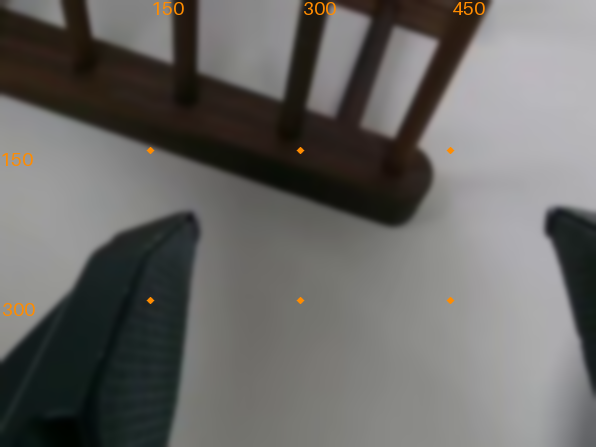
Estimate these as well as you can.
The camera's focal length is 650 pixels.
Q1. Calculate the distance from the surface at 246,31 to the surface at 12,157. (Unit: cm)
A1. About 10.1 cm.

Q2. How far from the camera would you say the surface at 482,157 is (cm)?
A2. About 24.4 cm.

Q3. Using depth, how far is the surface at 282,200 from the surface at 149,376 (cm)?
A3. About 14.6 cm.

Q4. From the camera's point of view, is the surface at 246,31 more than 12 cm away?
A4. Yes.

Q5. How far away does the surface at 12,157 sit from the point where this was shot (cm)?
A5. About 21.6 cm.

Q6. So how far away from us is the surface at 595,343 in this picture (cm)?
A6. About 9.2 cm.

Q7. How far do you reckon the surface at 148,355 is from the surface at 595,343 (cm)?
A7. About 6.1 cm.

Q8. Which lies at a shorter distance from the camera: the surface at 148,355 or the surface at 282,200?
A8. The surface at 148,355.

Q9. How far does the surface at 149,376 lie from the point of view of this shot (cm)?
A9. About 8.0 cm.

